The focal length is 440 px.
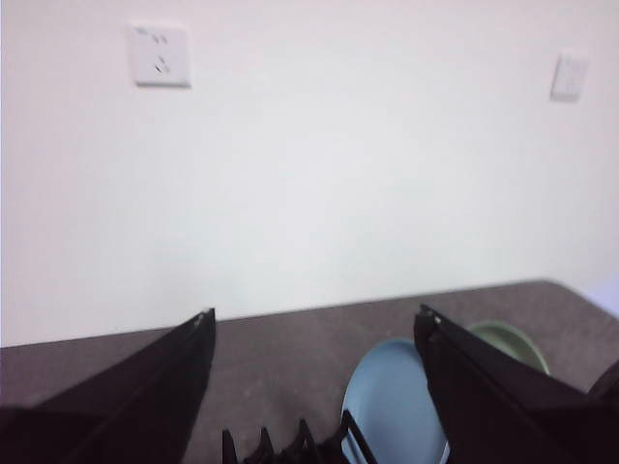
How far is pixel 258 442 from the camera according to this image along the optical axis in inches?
25.46

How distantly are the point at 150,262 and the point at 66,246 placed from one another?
0.465 feet

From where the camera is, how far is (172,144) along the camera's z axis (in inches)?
30.22

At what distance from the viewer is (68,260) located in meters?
0.786

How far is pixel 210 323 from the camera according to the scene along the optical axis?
0.121 meters

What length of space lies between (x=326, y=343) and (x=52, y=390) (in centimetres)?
47.6

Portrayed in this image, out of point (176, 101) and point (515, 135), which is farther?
point (515, 135)

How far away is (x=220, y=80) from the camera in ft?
2.466

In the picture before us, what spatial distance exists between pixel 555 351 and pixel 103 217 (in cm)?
91.2

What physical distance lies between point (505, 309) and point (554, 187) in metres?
0.330

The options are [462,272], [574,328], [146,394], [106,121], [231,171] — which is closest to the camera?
[146,394]

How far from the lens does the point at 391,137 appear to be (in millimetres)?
896

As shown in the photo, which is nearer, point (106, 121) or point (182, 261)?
point (106, 121)

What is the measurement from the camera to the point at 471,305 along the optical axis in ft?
3.432

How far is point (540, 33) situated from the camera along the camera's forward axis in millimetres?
911

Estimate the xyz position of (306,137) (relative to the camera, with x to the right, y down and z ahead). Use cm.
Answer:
(-2.1, -18.2, 84.0)

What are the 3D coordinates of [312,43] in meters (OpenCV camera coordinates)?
(-0.007, -0.335, 0.776)

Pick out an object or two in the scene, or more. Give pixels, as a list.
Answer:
- rack (306,445)
